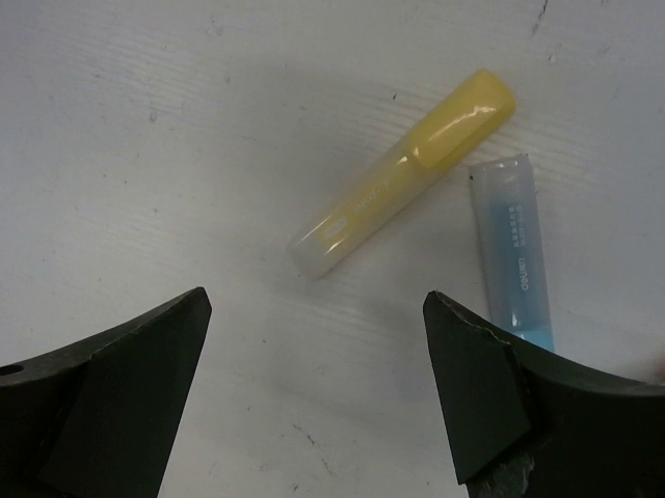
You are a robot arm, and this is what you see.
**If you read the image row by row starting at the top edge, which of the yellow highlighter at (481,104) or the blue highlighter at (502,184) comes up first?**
The yellow highlighter.

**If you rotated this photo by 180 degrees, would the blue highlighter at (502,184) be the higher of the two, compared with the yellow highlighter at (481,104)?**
Yes.

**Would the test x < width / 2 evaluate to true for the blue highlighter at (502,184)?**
No.

